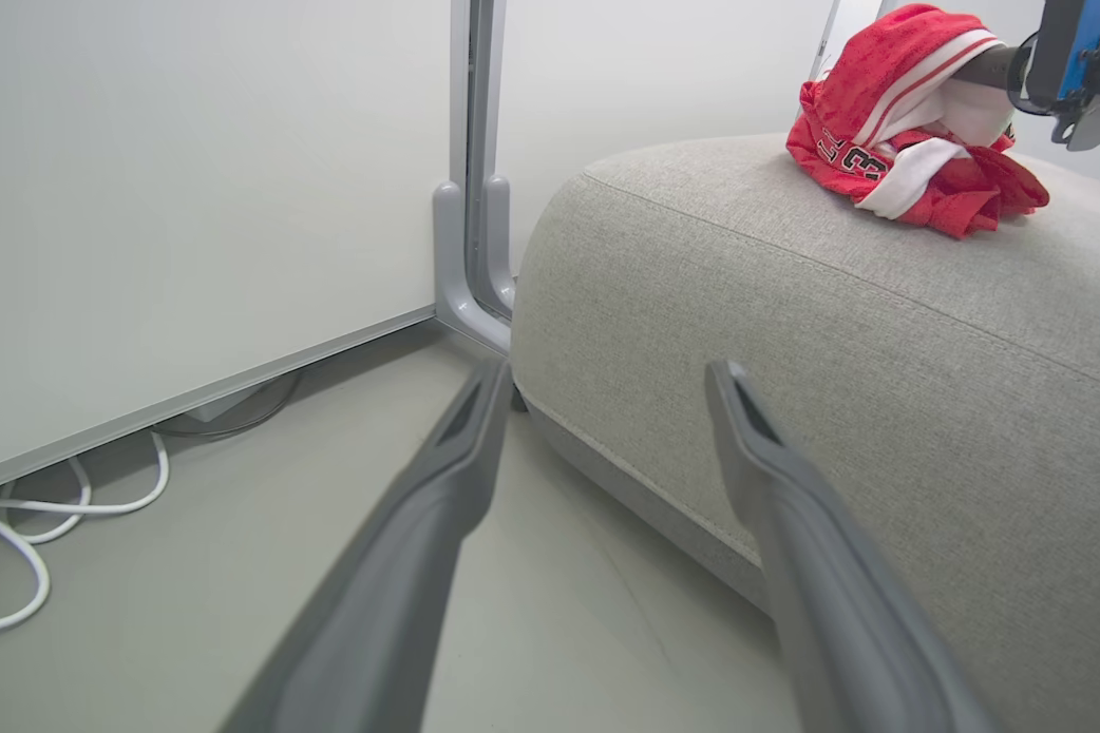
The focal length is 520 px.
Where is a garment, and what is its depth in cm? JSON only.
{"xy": [943, 161], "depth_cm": 30.1}
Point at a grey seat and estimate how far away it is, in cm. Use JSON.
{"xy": [1027, 381], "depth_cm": 25.4}
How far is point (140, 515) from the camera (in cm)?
44.7
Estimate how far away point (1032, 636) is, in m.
0.265
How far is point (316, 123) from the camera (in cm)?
47.0
